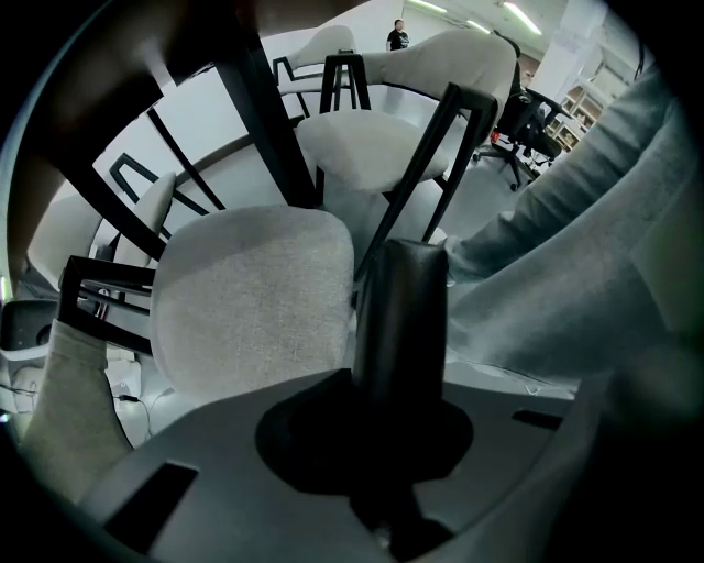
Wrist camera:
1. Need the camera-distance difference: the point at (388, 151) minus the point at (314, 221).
~2.5 inches.
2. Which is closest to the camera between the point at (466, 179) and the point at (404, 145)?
The point at (404, 145).
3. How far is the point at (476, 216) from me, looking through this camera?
~30.5 inches.
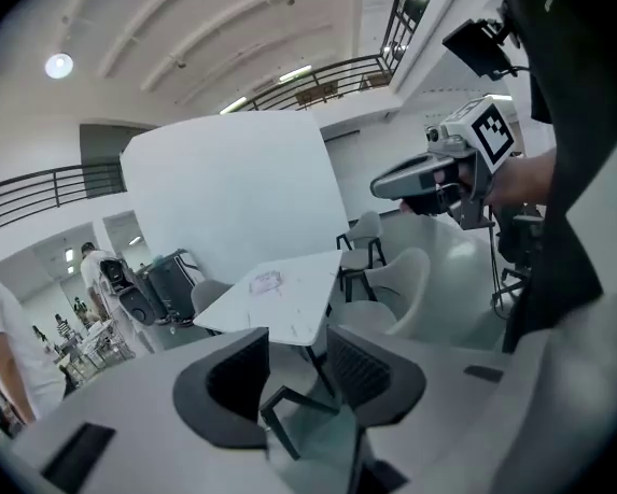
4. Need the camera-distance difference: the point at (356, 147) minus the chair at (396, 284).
~102.6 inches.
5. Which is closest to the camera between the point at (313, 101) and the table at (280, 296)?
The table at (280, 296).
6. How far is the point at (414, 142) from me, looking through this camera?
~121.7 inches.
